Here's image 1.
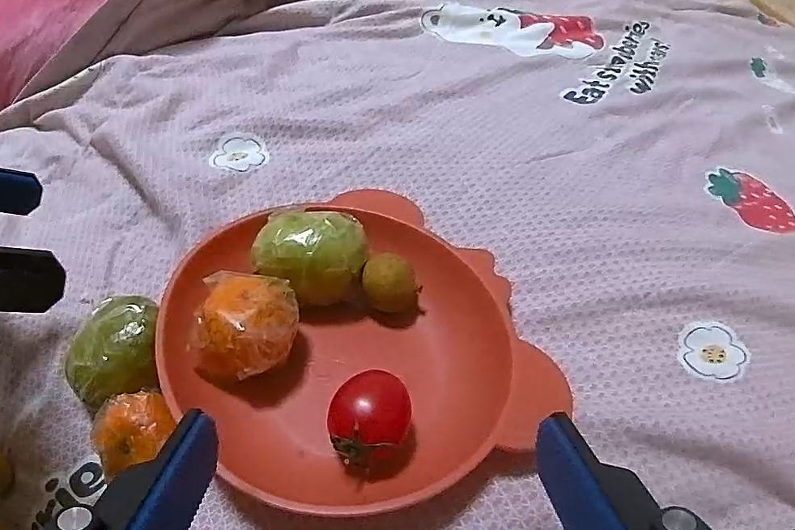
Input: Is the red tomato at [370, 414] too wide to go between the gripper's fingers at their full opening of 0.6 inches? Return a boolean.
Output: true
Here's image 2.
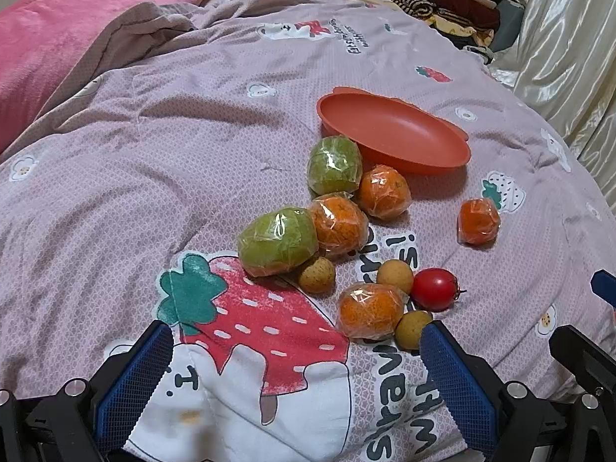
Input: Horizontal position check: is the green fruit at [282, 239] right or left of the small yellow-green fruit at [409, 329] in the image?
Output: left
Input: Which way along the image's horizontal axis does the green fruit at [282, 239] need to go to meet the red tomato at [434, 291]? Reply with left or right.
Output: right
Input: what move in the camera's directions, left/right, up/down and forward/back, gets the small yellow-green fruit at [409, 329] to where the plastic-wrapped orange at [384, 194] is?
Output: left: 0.1 inches, up: 3.4 inches and forward: 1.8 inches
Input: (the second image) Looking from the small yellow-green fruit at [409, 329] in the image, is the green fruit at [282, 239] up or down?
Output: up
